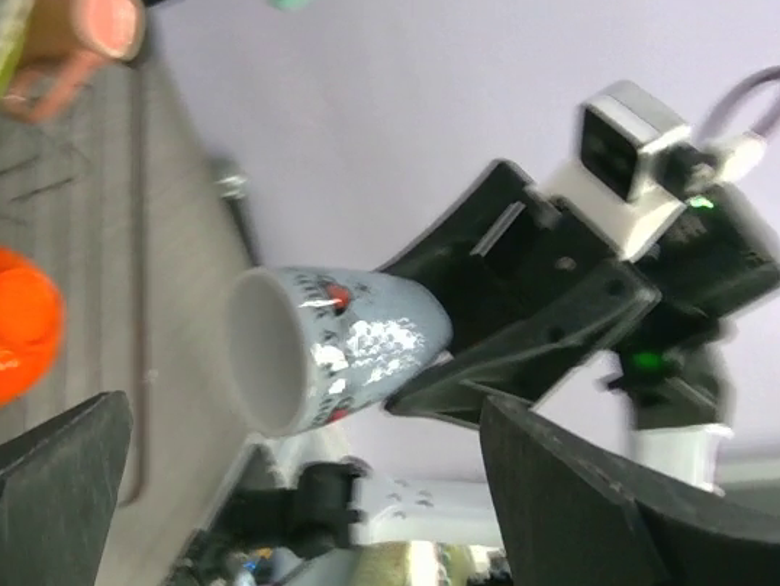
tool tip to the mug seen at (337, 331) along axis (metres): 0.067
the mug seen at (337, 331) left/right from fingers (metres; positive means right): 0.012
